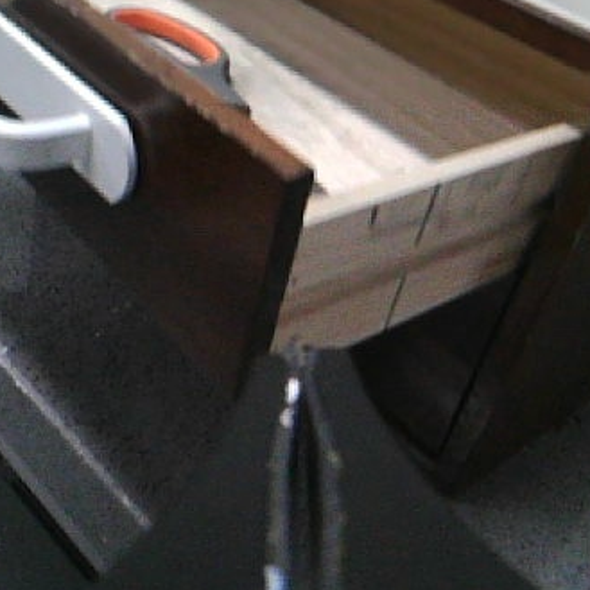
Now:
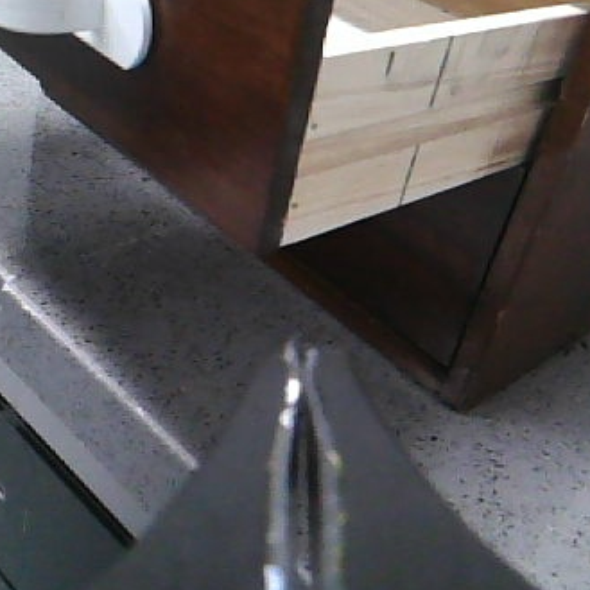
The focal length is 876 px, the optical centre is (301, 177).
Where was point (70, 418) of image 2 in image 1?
[60, 497]
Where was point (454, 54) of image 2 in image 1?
[441, 197]
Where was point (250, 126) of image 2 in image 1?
[231, 283]
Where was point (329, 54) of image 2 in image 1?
[309, 223]
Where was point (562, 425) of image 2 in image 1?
[547, 516]
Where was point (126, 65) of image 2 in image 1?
[111, 200]
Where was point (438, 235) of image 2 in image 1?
[428, 331]
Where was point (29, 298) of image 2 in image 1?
[21, 374]
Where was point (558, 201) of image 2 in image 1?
[548, 311]
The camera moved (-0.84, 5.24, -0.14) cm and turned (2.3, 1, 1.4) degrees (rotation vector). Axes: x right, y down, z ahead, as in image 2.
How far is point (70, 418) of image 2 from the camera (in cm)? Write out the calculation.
Match in image 1: (60, 497)
Lens distortion: small
With the camera's turn undone = (60, 497) rotated by (-2.3, -1, -1.4) degrees = (48, 545)
Disparity in y = 545 - 418 = 127 px
Pixels from centre = 545 - 177 = 368 px
Depth = (focal length * move down - pixels from centre * move ahead) / disparity = (876 * 5.24 - 368 * (-0.14)) / 127 = (4590.24 - (-51.52)) / 127 = 4641.76 / 127 = 36.5 cm
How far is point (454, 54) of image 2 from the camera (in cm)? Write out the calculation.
Match in image 1: (441, 197)
Lens distortion: small
With the camera's turn undone = (441, 197) rotated by (-2.3, -1, -1.4) degrees = (426, 229)
Disparity in y = 229 - 54 = 175 px
Pixels from centre = 229 - 177 = 52 px
Depth = (focal length * move down - pixels from centre * move ahead) / disparity = (876 * 5.24 - 52 * (-0.14)) / 175 = (4590.24 - (-7.28)) / 175 = 4597.52 / 175 = 26.3 cm
